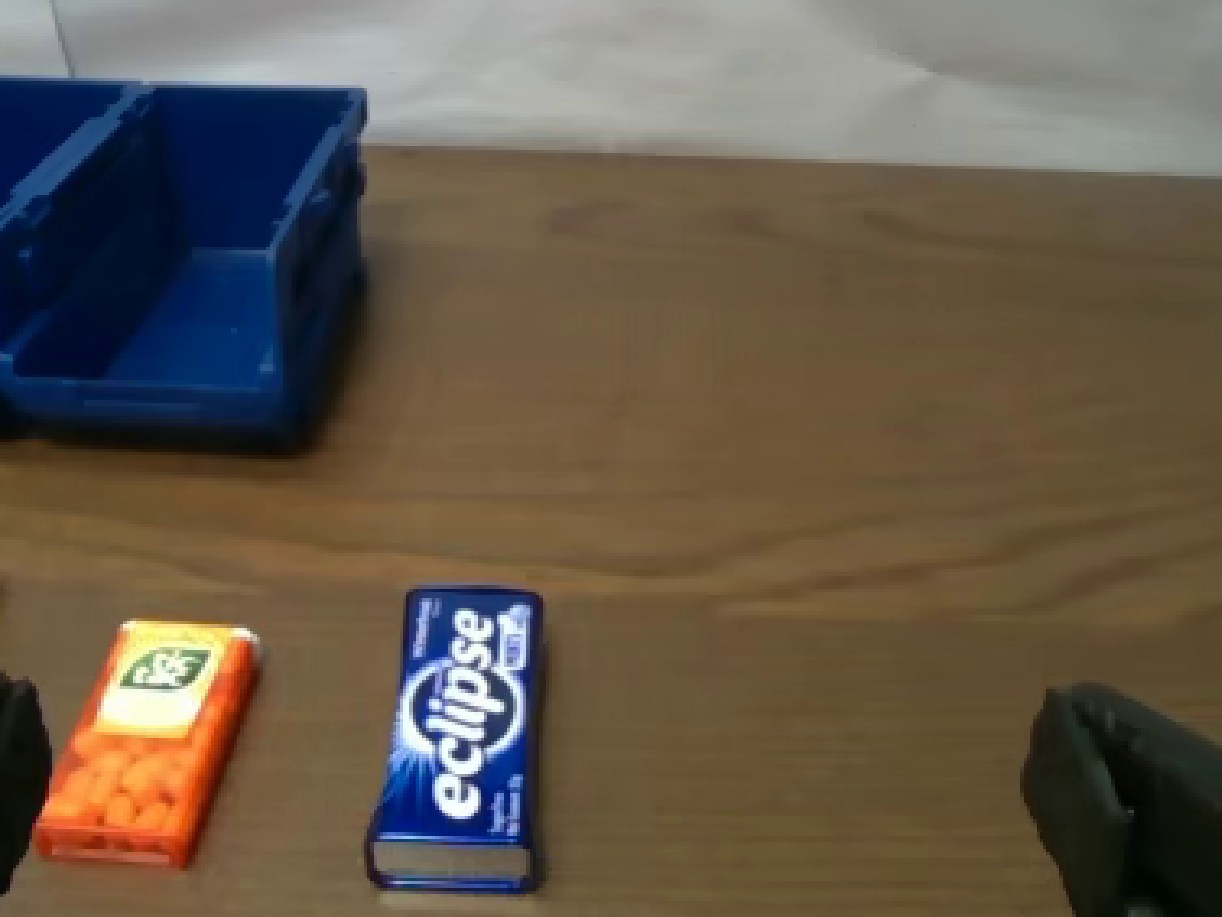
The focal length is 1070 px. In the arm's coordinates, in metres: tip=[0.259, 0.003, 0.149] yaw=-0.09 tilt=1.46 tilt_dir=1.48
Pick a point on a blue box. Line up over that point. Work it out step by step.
Blue box: at (456, 778)
Spot straight below the gripper: below the picture
Offset right in the picture ≈ -0.020 m
Offset up in the picture ≈ 0.086 m
Picture right, in the arm's axes = (cos(yaw), sin(yaw)) = (cos(-0.09), sin(-0.09)) = (0.996, -0.090)
Picture up, in the arm's axes = (-sin(yaw), cos(yaw)) = (0.090, 0.996)
Move = offset right × picture right + offset up × picture up = -0.020 × (0.996, -0.090) + 0.086 × (0.090, 0.996) = (-0.012, 0.087) m
New position = tip + move = (0.259, 0.003) + (-0.012, 0.087) = (0.247, 0.090) m
Distance to move = √((-0.012)² + 0.087²) = 0.088 m
Lined up to begin with (within 0.02 m)? 0.088 ≥ 0.02, so no
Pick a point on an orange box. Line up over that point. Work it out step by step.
Orange box: at (147, 730)
Spot straight below the gripper: below the picture
Offset right in the picture ≈ -0.099 m
Offset up in the picture ≈ 0.100 m
Picture right, in the arm's axes = (cos(yaw), sin(yaw)) = (cos(-0.09), sin(-0.09)) = (0.996, -0.090)
Picture up, in the arm's axes = (-sin(yaw), cos(yaw)) = (0.090, 0.996)
Move = offset right × picture right + offset up × picture up = -0.099 × (0.996, -0.090) + 0.100 × (0.090, 0.996) = (-0.090, 0.109) m
New position = tip + move = (0.259, 0.003) + (-0.090, 0.109) = (0.169, 0.112) m
Distance to move = √((-0.090)² + 0.109²) = 0.141 m
Lined up to begin with (within 0.02 m)? 0.141 ≥ 0.02, so no
